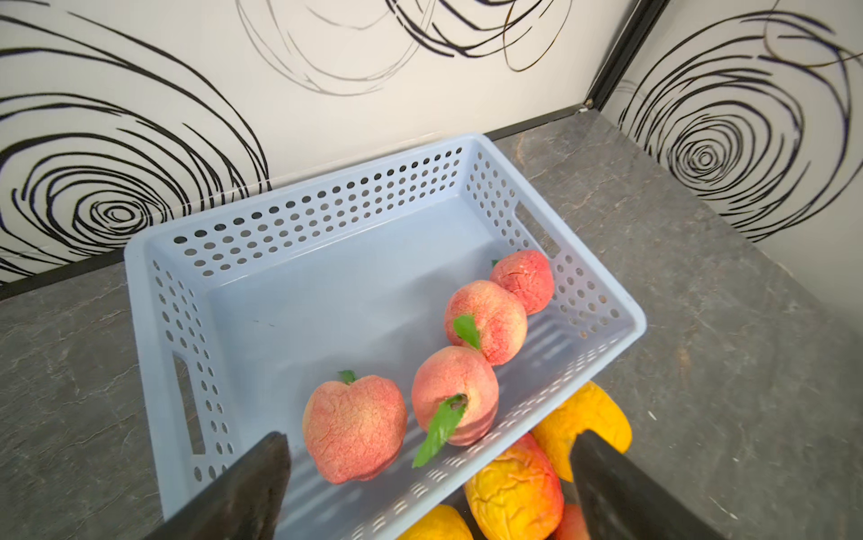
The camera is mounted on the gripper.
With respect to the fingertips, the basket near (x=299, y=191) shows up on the left side of the frame.
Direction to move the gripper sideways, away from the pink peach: right.
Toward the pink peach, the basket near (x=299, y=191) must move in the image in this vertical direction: down.
